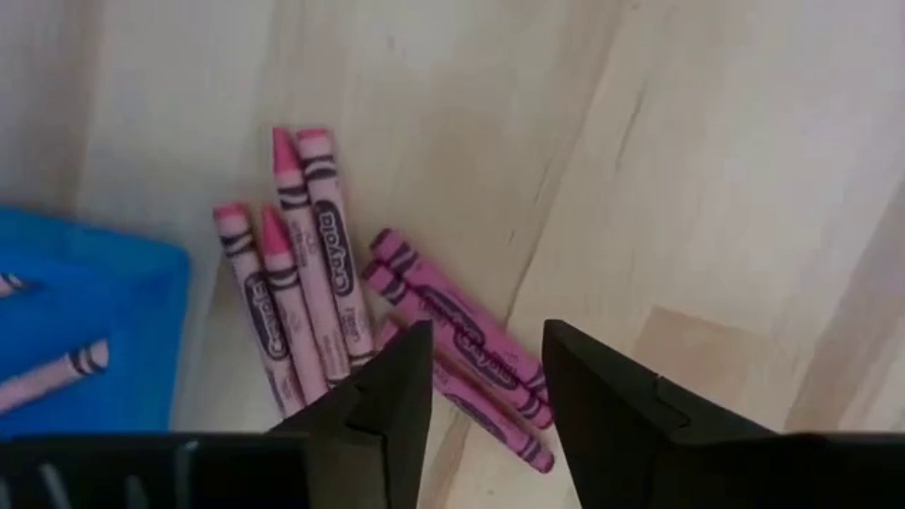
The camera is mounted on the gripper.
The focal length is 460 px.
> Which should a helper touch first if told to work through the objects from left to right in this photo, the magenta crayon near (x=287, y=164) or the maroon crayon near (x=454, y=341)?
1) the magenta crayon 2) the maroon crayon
1
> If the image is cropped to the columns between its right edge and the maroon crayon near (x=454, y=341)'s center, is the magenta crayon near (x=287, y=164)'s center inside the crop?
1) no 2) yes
1
